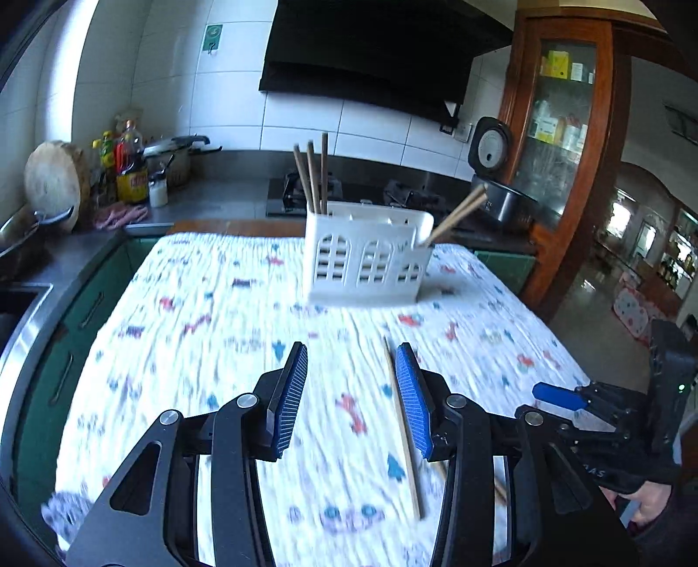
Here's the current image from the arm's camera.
- pixel (143,169) camera depth (inches): 24.3
- estimated depth of pixel (446,147) (inches): 46.4
- pixel (507,414) range from camera (inches): 10.7
- pixel (340,409) depth estimate (inches): 10.4
- farther one between pixel (488,291) and pixel (501,242): pixel (501,242)
- pixel (515,341) camera range (inches): 15.7
